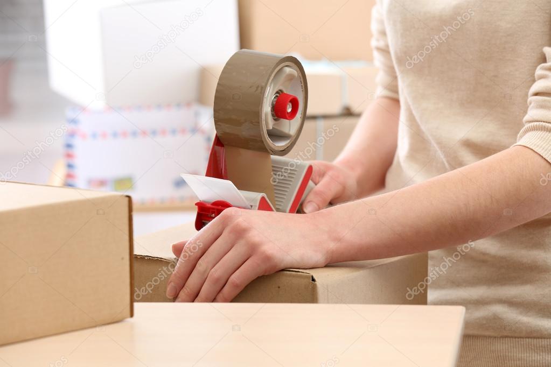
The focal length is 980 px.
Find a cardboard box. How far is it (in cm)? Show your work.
Position in the image: (288, 280)
Opposite edges: (136, 265), (425, 294)
Span in the image = sqrt((425 - 136)**2 + (294 - 265)**2) = 290 px
True span ~ 33.0 cm
Distance = focal length * true span / span in the image = 980 * 33.0 / 290 = 111.5 cm
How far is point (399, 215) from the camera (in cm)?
110.0
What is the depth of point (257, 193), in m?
1.16
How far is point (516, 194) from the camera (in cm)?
109.6
